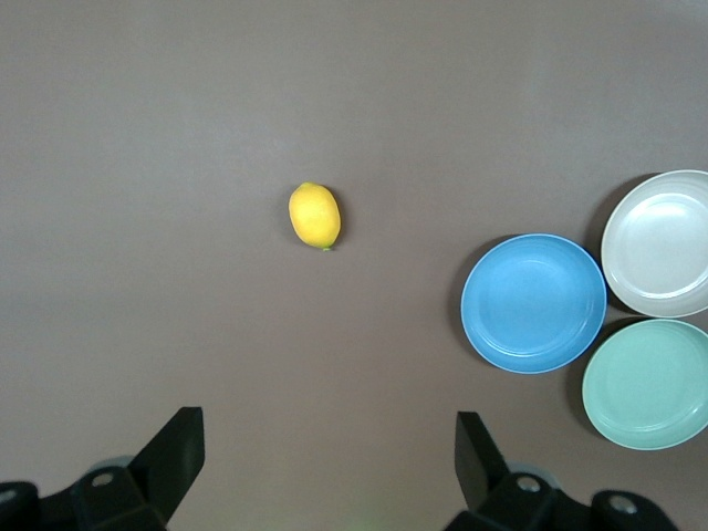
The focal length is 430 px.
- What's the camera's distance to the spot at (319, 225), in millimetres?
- 539mm.
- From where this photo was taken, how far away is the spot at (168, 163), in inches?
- 23in.
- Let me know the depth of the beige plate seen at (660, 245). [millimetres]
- 579mm.
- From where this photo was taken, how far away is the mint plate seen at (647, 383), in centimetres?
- 61cm.
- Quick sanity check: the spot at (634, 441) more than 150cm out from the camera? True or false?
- False.
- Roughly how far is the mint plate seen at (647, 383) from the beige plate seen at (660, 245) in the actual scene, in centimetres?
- 20cm.
